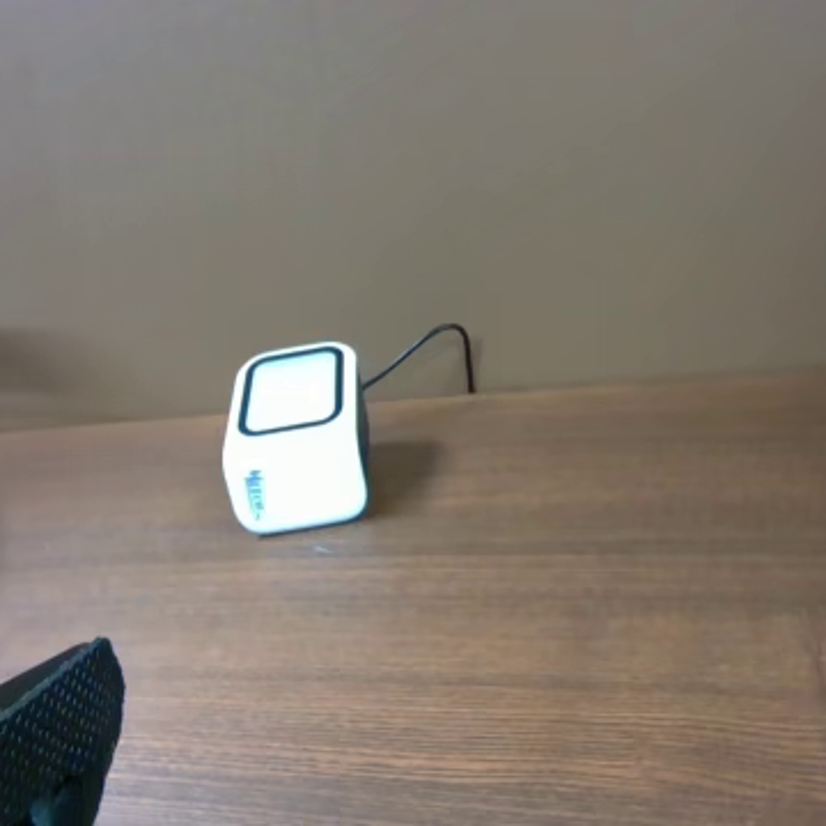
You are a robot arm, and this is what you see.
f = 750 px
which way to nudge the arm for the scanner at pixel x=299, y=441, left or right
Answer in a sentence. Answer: The scanner at pixel x=299, y=441 lies to the gripper's left.
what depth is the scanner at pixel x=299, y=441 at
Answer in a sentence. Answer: The scanner at pixel x=299, y=441 appears at a camera distance of 18.7 in.
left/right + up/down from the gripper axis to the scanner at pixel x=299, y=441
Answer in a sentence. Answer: The alignment correction needed for the scanner at pixel x=299, y=441 in the tool frame is 4.6 in left and 5.7 in down.
